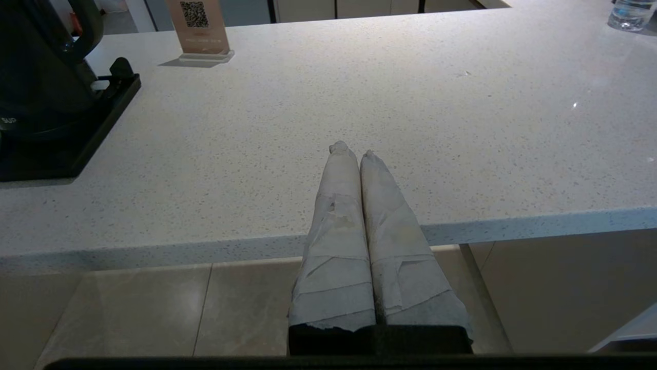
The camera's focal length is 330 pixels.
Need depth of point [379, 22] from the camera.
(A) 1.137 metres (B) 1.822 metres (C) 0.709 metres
C
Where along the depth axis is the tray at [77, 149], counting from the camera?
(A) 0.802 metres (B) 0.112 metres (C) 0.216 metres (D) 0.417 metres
D
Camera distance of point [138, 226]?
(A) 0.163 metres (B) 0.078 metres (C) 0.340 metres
C
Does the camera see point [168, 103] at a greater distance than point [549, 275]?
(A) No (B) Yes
A
